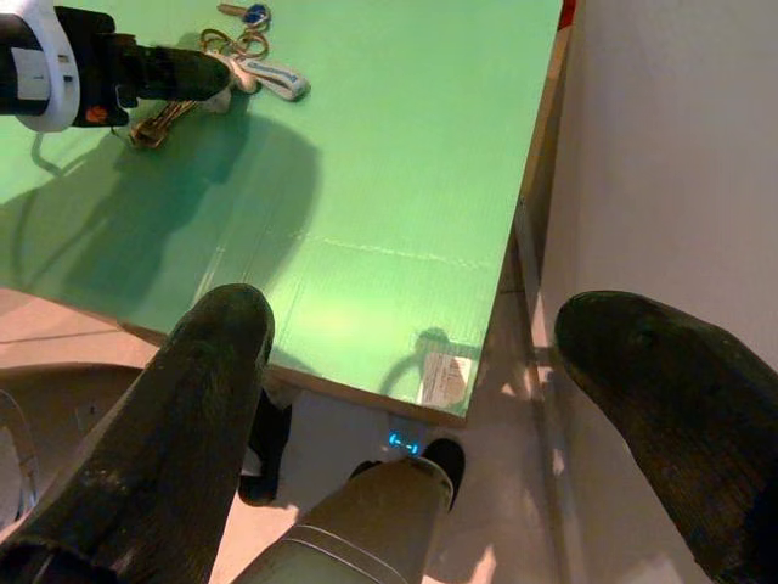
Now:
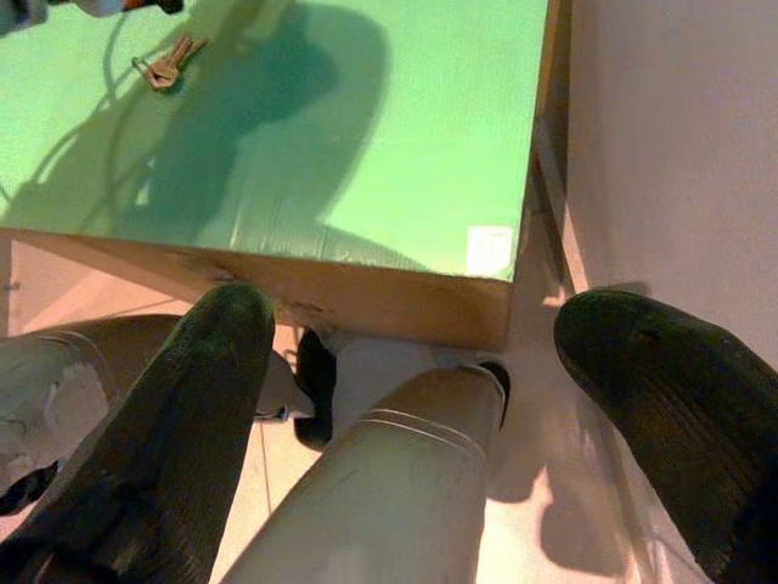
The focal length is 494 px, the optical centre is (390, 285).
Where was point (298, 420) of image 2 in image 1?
[243, 477]
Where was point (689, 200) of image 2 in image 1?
hidden
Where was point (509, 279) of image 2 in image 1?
[463, 414]
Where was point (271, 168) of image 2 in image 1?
[224, 251]
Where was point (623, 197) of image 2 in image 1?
hidden
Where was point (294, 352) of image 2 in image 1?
hidden
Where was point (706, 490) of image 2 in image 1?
on the gripper
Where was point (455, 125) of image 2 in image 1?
[424, 235]
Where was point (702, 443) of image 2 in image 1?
on the gripper
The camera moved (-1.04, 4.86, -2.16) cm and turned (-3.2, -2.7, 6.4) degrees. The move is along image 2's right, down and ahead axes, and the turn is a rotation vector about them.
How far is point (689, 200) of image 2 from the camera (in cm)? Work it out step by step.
Match in image 1: hidden, so can't triangulate
Depth by eye: about 26.7 cm
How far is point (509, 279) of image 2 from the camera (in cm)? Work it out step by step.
Match in image 1: (463, 414)
Lens distortion: small
With the camera's turn undone = (463, 414) rotated by (3.2, 2.7, -6.4) degrees = (498, 376)
Parallax in y = 376 - 279 = 97 px
Pixels from centre = 376 - 285 = 91 px
Depth = (focal length * move down - pixels from centre * move ahead) / parallax = (494 * 4.86 - 91 * (-2.16)) / 97 = (2400.84 - (-196.56)) / 97 = 2597.4 / 97 = 26.8 cm
